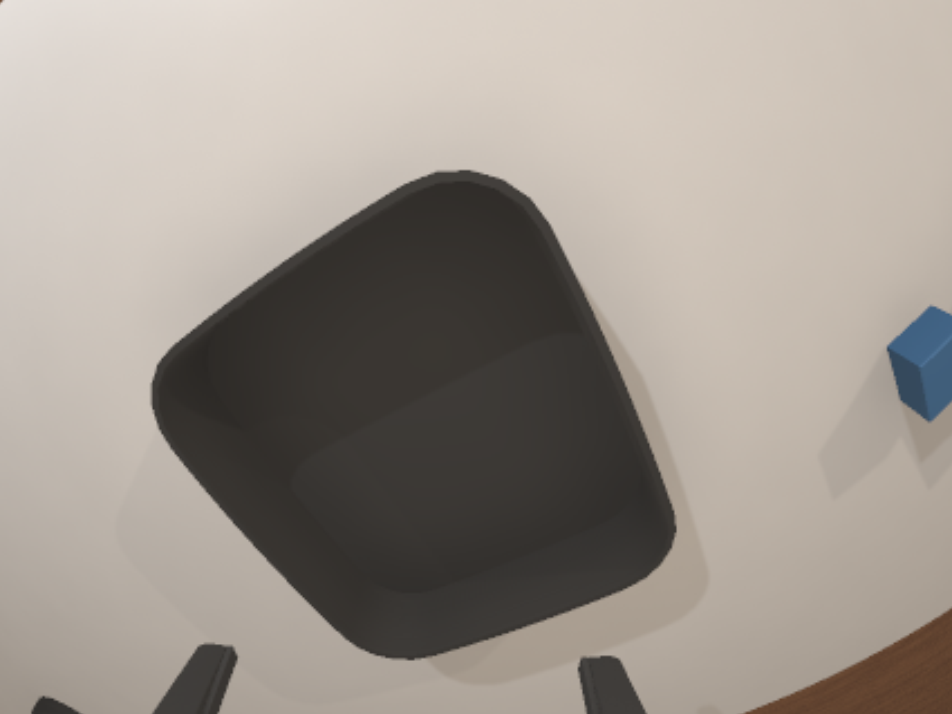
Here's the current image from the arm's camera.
With the gripper as reference, the block near (x=930, y=361) sits to the right.
With the gripper as reference, the surface at (x=169, y=30) sits to the left.
With the gripper as reference, the surface at (x=72, y=52) sits to the left.
Right now, the tray near (x=422, y=424) is 8.6 cm from the gripper tips.
The axial distance from the jaws to the block near (x=930, y=361) is 6.0 cm.
The fingertips would draw even with the surface at (x=169, y=30) after a forward move of 8.9 cm.
